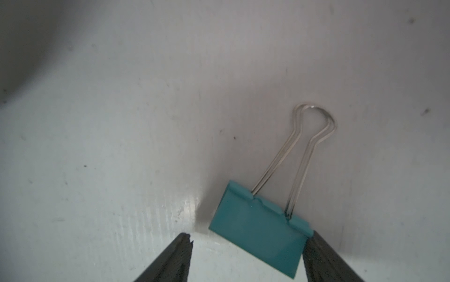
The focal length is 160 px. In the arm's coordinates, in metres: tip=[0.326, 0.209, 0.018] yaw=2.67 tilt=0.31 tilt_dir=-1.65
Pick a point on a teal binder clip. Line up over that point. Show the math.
Teal binder clip: pixel (264, 229)
Spot straight below the gripper: (238, 236)
Error right in the picture ~ 0.014 m
Error up in the picture ~ 0.010 m
Picture right, in the arm's axes = (cos(yaw), sin(yaw)) = (cos(2.67), sin(2.67)) = (-0.891, 0.454)
Picture up, in the arm's axes = (-sin(yaw), cos(yaw)) = (-0.454, -0.891)
Move = error right * picture right + error up * picture up = 0.014 * (-0.891, 0.454) + 0.010 * (-0.454, -0.891) = (-0.017, -0.003) m
New position = tip + move = (0.326, 0.209) + (-0.017, -0.003) = (0.309, 0.206) m
Length of the move = sqrt((-0.017)**2 + (-0.003)**2) = 0.017 m
Lined up already (within 0.02 m)? 0.017 < 0.02, so yes
